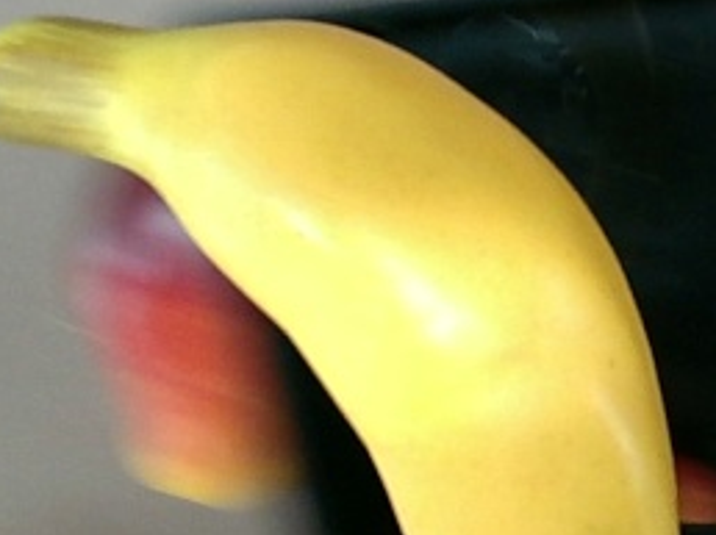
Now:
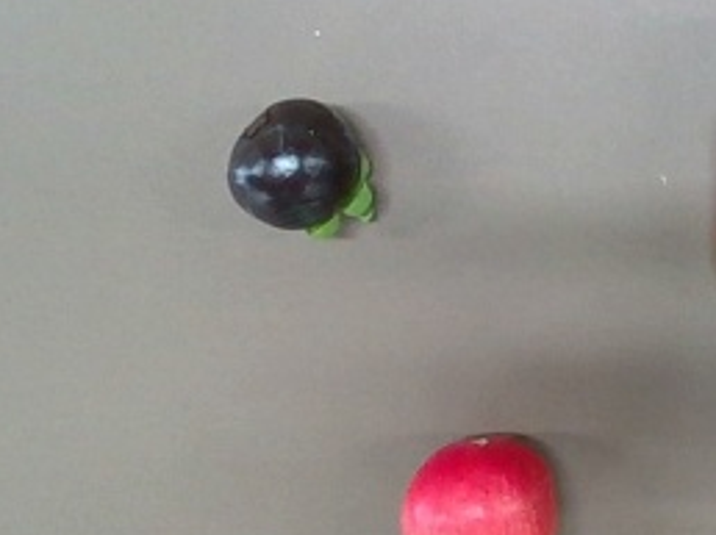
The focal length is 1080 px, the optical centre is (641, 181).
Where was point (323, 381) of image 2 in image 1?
out of view
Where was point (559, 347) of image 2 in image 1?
out of view
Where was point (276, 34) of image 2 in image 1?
out of view
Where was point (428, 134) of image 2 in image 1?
out of view
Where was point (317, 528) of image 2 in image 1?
out of view
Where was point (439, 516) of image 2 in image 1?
out of view
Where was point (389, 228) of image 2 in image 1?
out of view
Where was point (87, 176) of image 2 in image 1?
out of view
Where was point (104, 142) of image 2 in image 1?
out of view
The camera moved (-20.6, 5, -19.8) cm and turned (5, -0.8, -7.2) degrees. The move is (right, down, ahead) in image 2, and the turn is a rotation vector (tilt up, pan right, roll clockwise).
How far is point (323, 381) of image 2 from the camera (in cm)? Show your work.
In image 1: out of view, so can't triangulate
Depth ≈ 56.6 cm
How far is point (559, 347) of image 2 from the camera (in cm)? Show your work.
In image 1: out of view, so can't triangulate
Depth ≈ 55.7 cm
